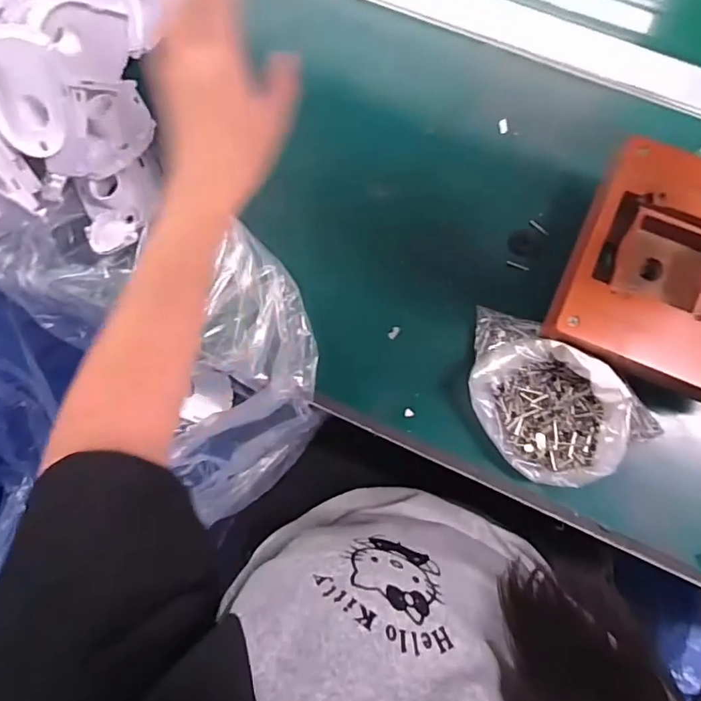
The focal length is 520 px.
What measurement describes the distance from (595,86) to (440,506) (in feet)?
1.35

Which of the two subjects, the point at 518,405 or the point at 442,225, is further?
the point at 442,225

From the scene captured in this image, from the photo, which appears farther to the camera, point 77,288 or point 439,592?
point 77,288

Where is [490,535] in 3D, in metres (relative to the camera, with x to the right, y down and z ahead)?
(0.135, 0.178, 0.509)

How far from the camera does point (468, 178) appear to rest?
0.43 m

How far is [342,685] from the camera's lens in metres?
0.24

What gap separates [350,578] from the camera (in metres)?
0.30

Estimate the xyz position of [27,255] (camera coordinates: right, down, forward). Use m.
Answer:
(-0.278, -0.082, 0.444)

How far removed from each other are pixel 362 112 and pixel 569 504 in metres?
0.36

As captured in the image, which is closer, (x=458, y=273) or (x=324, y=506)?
(x=458, y=273)

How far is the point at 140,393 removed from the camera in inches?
14.34

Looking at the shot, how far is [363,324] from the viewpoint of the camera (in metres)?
0.45

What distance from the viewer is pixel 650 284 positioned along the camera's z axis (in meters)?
0.38

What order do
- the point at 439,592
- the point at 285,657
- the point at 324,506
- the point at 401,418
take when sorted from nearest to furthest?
the point at 285,657 → the point at 439,592 → the point at 401,418 → the point at 324,506

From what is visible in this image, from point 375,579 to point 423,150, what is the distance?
0.33m

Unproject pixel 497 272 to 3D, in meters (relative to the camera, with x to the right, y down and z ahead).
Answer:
(0.123, -0.065, 0.435)

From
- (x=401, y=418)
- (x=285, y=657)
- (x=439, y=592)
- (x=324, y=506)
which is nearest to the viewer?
(x=285, y=657)

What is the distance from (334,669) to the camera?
0.801ft

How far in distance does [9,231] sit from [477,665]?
18.81 inches

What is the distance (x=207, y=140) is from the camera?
1.096 ft

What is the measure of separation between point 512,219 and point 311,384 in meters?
0.21

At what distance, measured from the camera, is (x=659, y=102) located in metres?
0.43

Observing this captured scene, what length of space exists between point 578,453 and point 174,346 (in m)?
0.30
